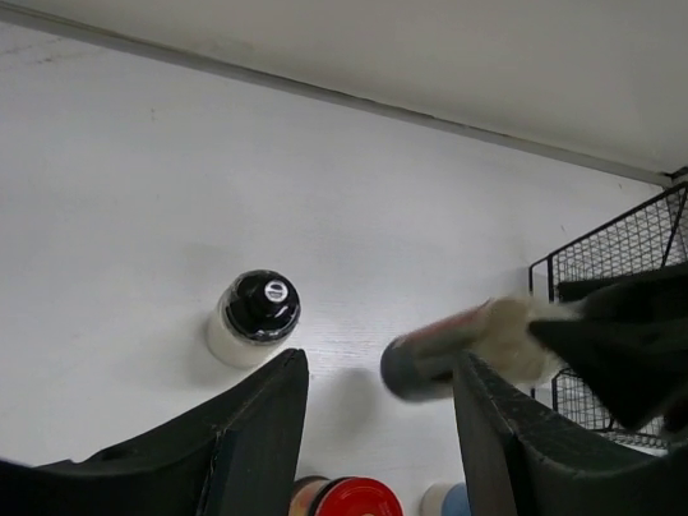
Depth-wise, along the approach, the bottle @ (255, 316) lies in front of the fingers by 0.15 meters.
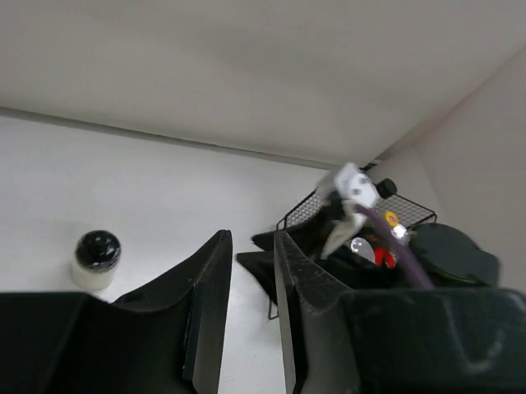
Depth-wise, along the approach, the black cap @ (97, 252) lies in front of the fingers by 0.14 meters.
